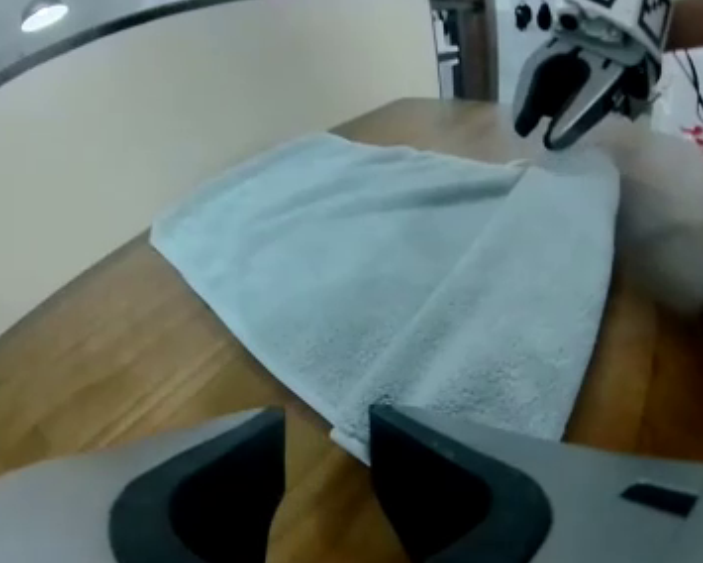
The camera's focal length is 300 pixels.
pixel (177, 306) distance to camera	22.8 cm
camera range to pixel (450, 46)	87.1 cm
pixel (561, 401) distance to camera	12.5 cm
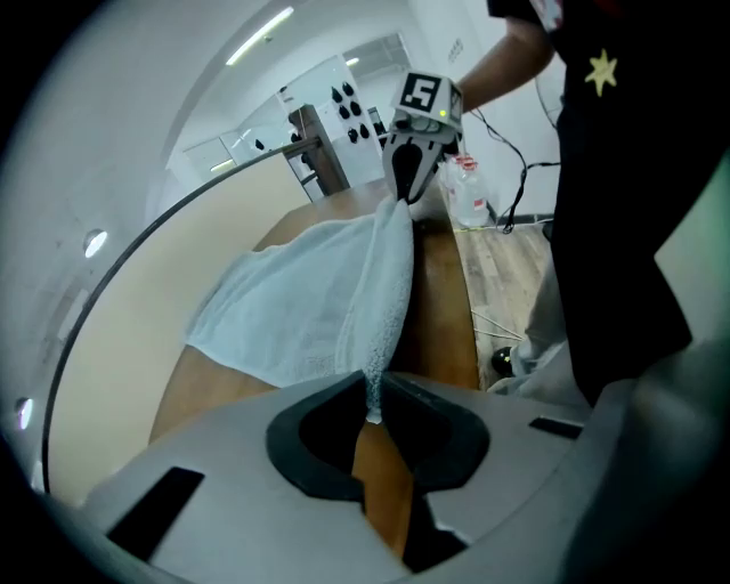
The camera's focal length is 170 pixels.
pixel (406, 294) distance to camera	14.2 cm
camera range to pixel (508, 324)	70.2 cm
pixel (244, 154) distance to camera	250.3 cm
